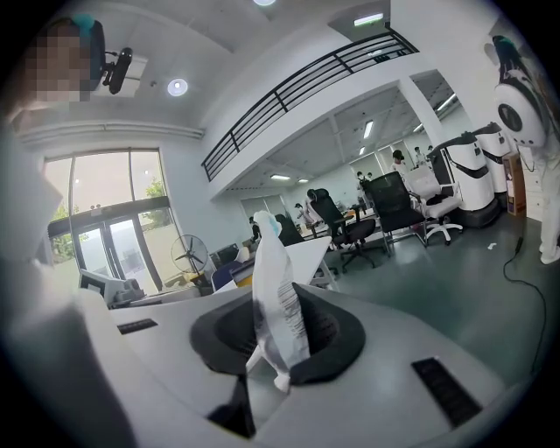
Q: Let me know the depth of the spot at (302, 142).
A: 308 cm.
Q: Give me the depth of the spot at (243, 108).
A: 272 cm.
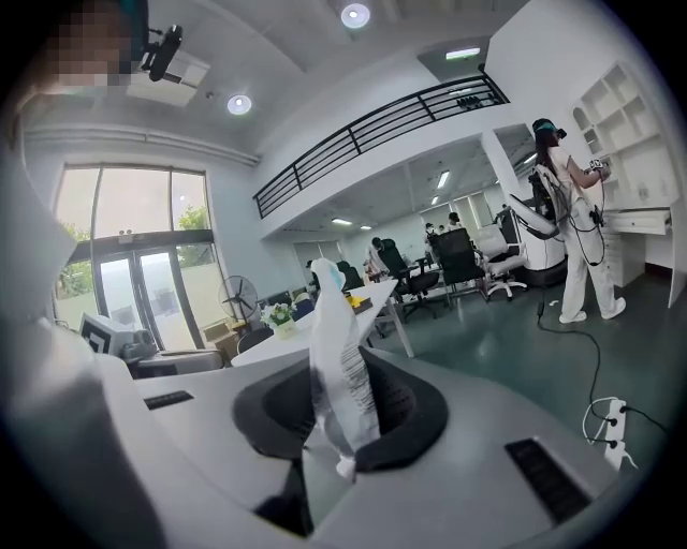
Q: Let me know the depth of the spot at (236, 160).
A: 362 cm.
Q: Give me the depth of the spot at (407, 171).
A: 296 cm.
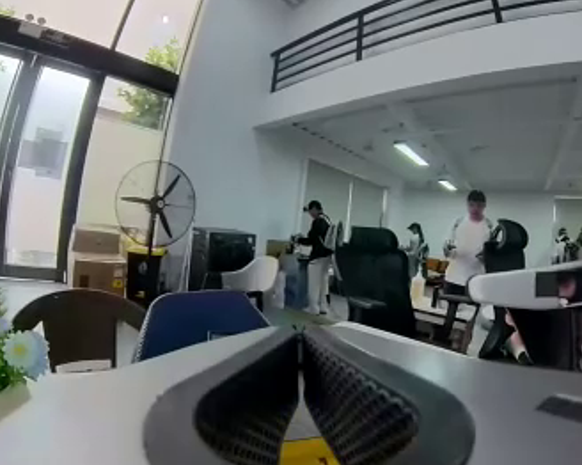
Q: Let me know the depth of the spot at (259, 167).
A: 387 cm.
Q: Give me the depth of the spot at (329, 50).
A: 288 cm.
